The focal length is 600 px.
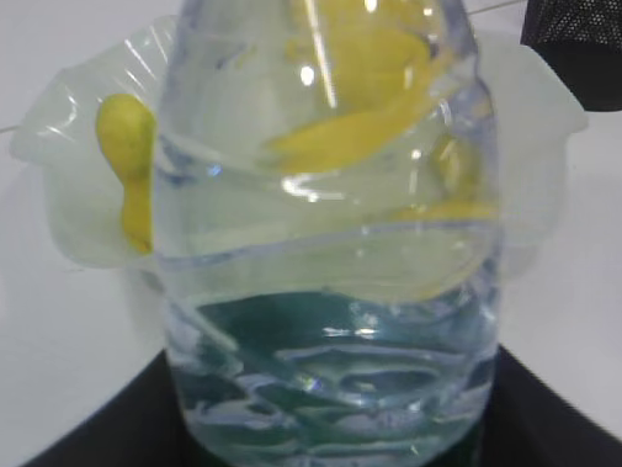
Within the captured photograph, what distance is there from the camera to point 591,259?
9.72 inches

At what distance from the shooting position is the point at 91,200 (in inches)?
8.23

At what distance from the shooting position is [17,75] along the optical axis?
0.385 m

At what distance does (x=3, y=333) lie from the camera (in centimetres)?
22.8

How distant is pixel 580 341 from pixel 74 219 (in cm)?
17.7

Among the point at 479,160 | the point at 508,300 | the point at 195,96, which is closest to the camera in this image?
the point at 508,300

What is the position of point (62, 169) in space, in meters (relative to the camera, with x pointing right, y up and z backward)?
(-0.090, 0.023, -0.221)

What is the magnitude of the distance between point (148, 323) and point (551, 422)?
0.567 feet

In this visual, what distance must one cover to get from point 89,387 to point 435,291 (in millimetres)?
129

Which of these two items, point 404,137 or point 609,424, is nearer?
point 609,424

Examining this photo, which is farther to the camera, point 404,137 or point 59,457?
point 404,137

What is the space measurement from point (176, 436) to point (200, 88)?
9.46 inches

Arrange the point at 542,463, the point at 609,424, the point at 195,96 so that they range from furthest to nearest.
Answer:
the point at 195,96
the point at 609,424
the point at 542,463

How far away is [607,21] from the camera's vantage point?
30.4 centimetres

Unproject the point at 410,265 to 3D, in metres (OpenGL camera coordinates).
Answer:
(0.040, -0.013, -0.244)

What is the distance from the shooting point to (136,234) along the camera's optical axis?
18.8cm

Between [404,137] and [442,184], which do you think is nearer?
[442,184]

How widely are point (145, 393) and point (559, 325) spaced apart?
0.174 meters

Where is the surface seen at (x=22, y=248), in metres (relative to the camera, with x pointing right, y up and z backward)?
(-0.122, -0.006, -0.262)

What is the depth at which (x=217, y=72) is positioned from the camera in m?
0.315

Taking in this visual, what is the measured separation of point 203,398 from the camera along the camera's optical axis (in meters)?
0.107

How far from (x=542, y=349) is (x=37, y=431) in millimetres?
170

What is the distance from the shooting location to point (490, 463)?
9.7 centimetres
